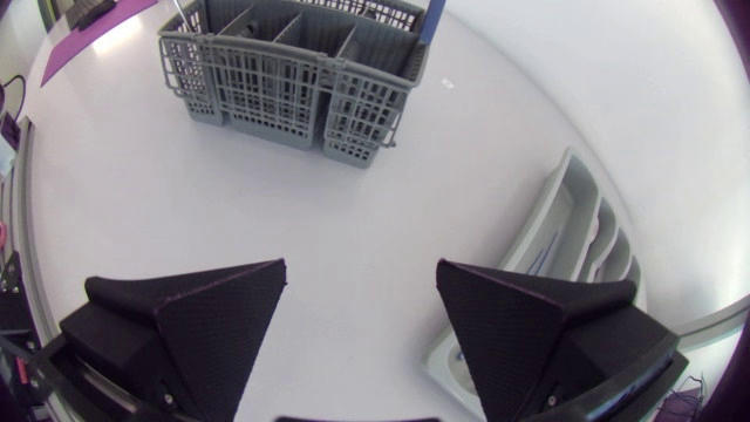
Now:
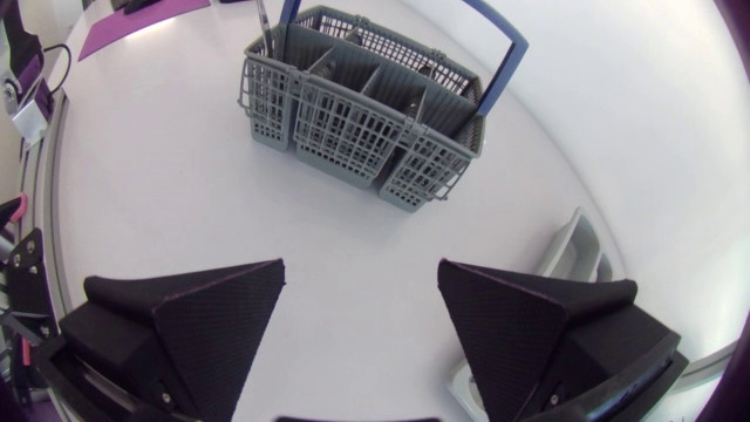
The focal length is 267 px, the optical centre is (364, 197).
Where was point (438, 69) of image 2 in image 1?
[378, 9]
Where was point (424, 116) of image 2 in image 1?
[361, 57]
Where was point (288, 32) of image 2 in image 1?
[208, 3]
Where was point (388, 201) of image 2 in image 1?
[335, 159]
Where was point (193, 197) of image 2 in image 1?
[139, 189]
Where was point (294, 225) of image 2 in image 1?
[235, 200]
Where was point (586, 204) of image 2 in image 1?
[575, 143]
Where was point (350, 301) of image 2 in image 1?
[301, 276]
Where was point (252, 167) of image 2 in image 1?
[192, 147]
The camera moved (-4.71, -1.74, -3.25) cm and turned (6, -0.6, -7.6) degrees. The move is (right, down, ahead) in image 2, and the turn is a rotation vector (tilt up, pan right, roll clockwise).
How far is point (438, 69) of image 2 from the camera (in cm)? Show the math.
Same point in image 1: (378, 9)
Lens distortion: too large to triangulate
Estimated depth ≈ 28.7 cm
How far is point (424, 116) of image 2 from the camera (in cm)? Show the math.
Same point in image 1: (361, 57)
Lens distortion: too large to triangulate
Estimated depth ≈ 26.8 cm
